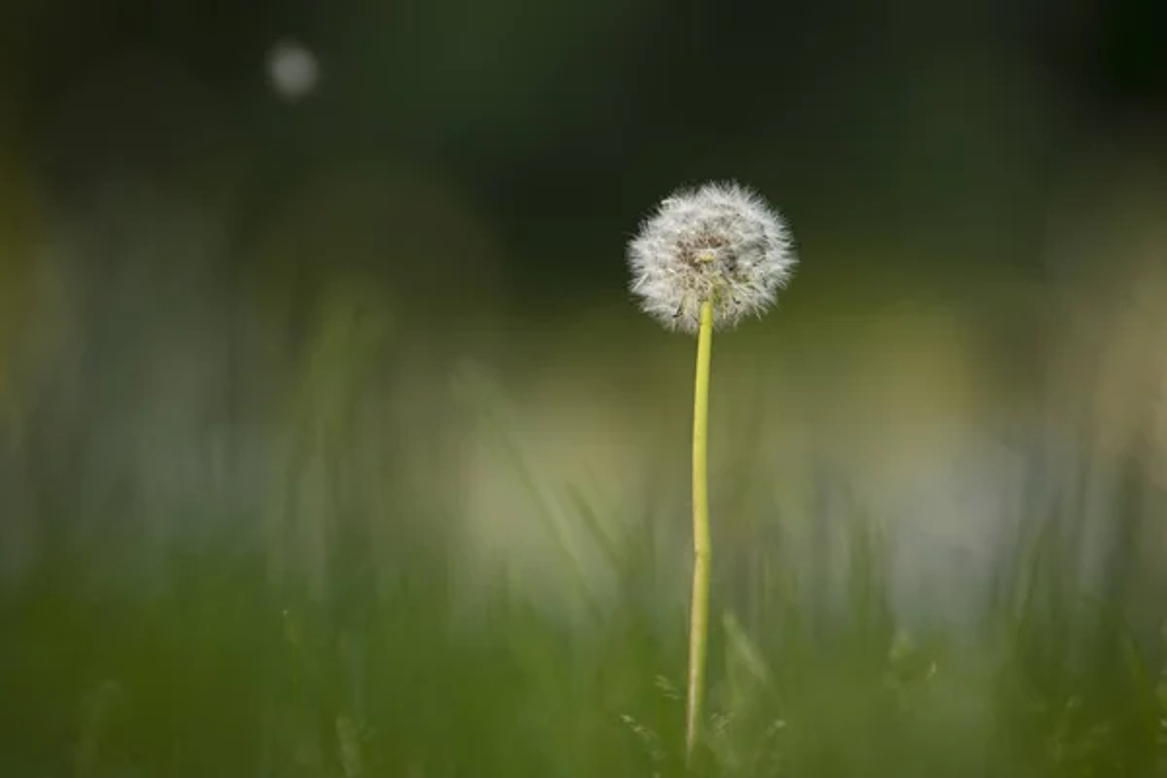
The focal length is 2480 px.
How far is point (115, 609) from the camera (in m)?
0.752
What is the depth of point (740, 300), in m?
0.695
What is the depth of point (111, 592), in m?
0.768
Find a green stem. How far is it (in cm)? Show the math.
Pixel: (701, 530)
Edges: (689, 759), (705, 304)
Span in pixels = sqrt((705 - 689)^2 + (759 - 304)^2) = 455 px
Physical span: about 11.5 cm
Distance from the camera = focal length * physical span / span in pixels = 2480 * 11.5 / 455 = 62.7 cm
